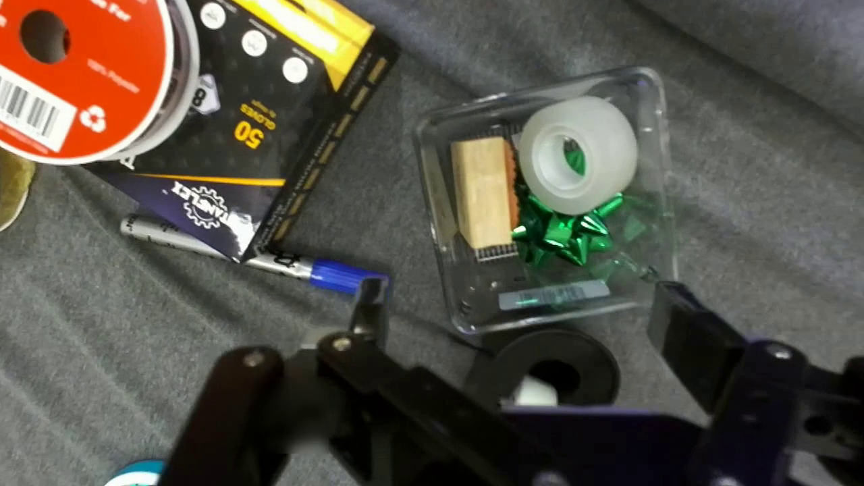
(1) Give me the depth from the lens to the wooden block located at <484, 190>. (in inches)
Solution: 9.6 in
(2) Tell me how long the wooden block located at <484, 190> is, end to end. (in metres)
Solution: 0.053 m
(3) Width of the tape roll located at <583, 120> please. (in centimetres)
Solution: 5.2 cm
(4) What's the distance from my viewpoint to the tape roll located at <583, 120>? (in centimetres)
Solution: 21.7 cm
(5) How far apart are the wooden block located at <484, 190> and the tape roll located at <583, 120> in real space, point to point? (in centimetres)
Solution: 5.6 cm
